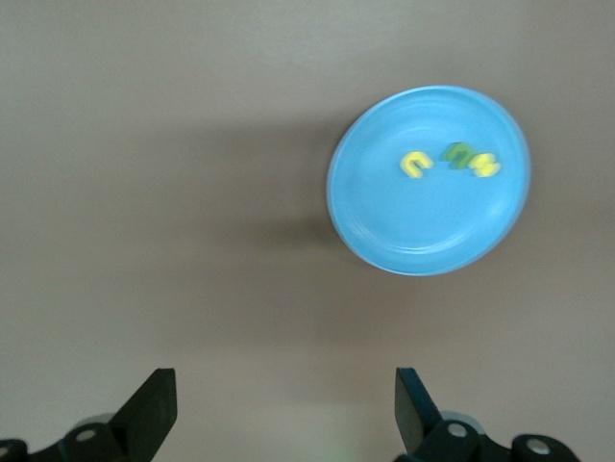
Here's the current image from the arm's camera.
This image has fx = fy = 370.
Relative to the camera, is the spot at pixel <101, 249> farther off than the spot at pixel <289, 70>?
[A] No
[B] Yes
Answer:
B
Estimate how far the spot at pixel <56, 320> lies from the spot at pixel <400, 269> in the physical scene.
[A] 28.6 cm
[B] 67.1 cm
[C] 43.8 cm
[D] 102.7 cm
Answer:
C
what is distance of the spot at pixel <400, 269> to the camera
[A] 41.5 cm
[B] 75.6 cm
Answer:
A
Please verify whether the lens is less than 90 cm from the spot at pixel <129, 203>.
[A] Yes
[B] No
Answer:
A
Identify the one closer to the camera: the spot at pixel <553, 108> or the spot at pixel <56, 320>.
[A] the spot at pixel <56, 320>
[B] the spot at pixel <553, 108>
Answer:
B
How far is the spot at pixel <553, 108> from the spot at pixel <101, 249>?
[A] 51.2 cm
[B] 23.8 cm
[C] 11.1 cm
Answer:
A
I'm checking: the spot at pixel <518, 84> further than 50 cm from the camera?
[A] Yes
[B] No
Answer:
B
